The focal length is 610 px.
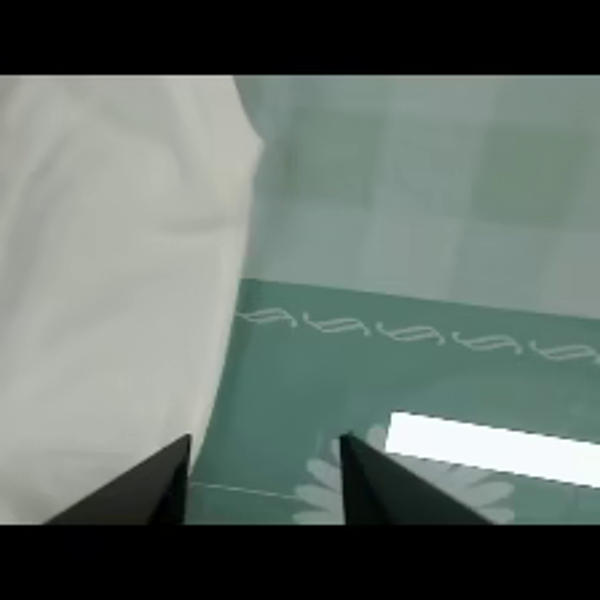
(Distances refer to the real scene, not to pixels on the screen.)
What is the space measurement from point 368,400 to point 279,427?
0.168ft

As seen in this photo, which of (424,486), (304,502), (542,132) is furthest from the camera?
(304,502)

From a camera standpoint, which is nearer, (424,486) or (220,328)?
(424,486)

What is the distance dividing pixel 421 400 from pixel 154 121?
0.618 ft

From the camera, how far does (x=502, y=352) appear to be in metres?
0.299

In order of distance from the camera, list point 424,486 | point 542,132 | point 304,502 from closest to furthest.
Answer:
point 424,486 → point 542,132 → point 304,502

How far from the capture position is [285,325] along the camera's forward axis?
1.011 ft

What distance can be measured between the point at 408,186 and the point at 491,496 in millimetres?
182

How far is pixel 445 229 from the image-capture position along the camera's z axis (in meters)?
0.273

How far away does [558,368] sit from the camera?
0.978 ft

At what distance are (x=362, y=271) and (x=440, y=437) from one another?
10.5 centimetres

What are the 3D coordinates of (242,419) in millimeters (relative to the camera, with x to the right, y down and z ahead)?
(-10, 47, 339)

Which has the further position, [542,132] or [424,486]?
[542,132]

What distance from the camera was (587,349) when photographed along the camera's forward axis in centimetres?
29.1

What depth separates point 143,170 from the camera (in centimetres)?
27.7

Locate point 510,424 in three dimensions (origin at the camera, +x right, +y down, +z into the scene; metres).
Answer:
(0.129, 0.047, 0.317)

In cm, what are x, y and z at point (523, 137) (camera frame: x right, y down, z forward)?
(10.7, -8.0, 25.2)

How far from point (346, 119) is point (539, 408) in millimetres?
173

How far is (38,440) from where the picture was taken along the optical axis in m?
0.363

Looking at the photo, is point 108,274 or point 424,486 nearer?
point 424,486

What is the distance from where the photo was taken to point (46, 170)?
28.3 cm

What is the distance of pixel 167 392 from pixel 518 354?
18.1 cm

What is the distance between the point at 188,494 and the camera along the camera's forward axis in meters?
0.369
